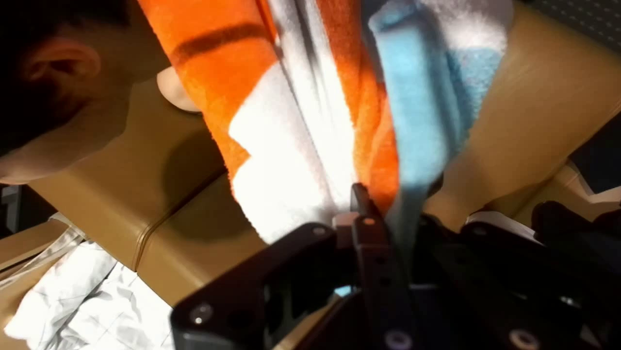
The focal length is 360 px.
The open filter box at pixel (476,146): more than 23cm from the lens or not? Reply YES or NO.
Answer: No open filter box in this image
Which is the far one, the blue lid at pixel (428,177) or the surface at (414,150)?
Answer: Not in this picture
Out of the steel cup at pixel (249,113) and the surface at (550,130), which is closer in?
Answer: Not visible
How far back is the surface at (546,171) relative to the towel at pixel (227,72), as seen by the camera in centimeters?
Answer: 57.9
